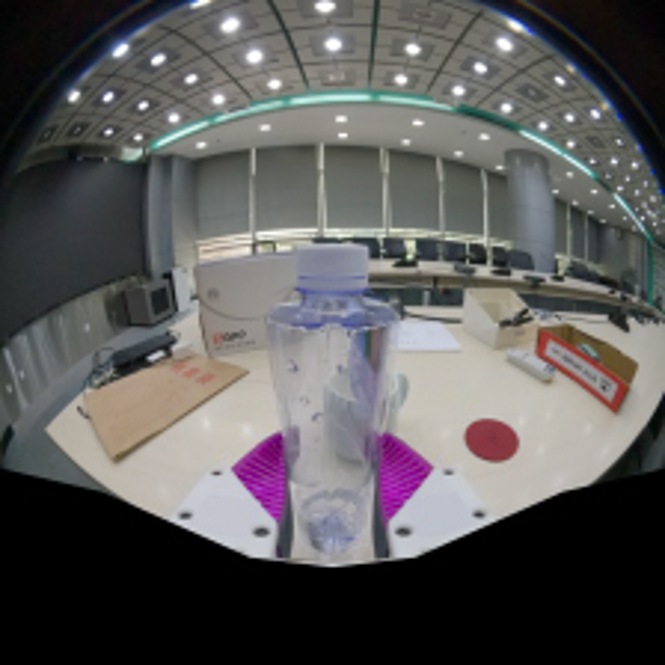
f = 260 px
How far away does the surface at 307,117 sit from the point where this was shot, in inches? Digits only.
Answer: 114.6
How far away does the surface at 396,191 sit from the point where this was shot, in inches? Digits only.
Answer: 188.8
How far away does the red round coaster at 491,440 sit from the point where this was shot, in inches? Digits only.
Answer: 11.5
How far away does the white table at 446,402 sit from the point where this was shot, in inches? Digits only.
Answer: 15.6
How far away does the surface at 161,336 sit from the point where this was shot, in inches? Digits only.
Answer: 24.4
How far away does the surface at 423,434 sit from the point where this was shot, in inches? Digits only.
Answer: 12.9
